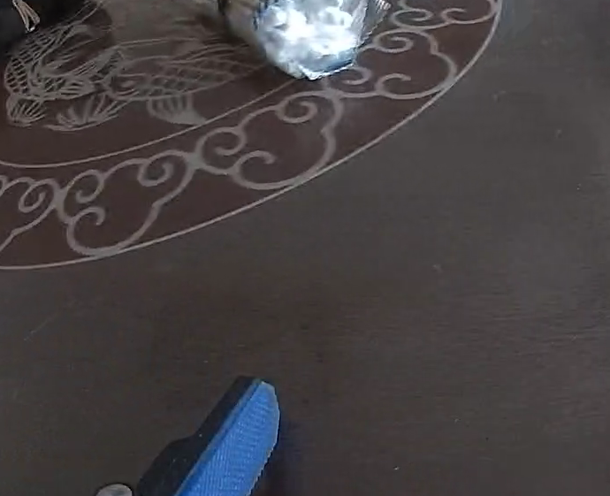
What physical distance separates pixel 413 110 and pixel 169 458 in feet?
0.476

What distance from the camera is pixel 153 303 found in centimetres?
16.0

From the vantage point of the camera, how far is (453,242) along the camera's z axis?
0.151 meters

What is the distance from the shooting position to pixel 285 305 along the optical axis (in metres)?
0.150

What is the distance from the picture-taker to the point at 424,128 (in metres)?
0.183

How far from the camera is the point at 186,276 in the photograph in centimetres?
16.4

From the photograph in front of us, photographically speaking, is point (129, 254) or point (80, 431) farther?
point (129, 254)

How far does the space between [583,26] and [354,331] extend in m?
0.180

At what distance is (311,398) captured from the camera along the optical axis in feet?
0.435

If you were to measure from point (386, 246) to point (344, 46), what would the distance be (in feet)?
0.276

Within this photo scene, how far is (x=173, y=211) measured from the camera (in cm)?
18.1

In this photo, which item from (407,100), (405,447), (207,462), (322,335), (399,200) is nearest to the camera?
(207,462)

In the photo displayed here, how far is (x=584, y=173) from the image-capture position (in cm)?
15.8

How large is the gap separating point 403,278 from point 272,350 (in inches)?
1.61

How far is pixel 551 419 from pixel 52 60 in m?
0.299

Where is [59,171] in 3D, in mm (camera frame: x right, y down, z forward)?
(-105, -30, 210)

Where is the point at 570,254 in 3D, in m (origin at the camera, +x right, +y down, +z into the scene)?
(0.074, 0.002, 0.141)

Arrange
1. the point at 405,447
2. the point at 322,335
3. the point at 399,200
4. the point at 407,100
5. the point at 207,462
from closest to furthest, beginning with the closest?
the point at 207,462 → the point at 405,447 → the point at 322,335 → the point at 399,200 → the point at 407,100

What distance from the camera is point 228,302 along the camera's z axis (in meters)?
0.155

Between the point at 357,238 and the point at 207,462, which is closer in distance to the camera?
the point at 207,462

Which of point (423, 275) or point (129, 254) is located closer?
point (423, 275)

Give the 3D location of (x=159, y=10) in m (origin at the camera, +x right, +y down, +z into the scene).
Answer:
(-0.090, -0.130, 0.283)

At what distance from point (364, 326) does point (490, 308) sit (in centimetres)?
3.4
